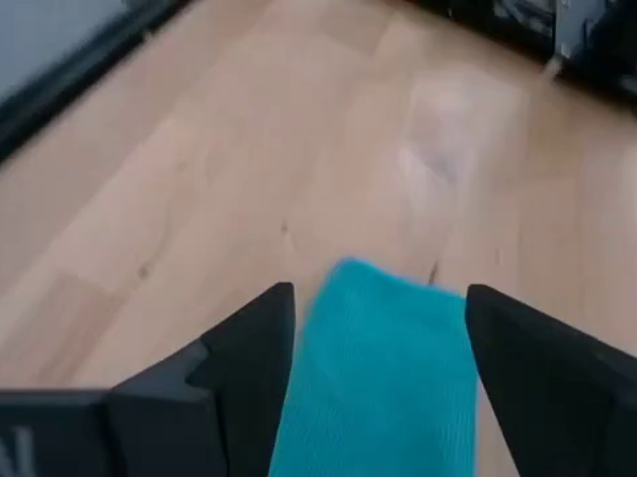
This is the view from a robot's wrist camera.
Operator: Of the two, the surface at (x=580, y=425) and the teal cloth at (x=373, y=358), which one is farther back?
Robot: teal cloth at (x=373, y=358)
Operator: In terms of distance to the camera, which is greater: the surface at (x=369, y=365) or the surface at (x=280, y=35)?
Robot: surface at (x=280, y=35)
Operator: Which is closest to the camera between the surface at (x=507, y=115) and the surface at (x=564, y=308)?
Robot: surface at (x=564, y=308)
